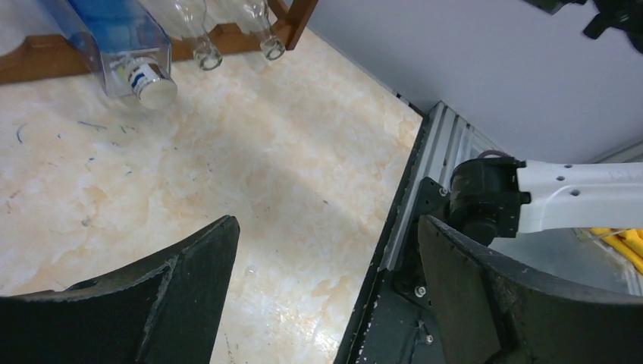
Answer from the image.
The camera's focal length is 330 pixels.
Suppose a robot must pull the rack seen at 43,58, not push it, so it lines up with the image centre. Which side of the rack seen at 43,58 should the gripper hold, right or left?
Right
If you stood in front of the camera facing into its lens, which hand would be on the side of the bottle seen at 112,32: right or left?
Right
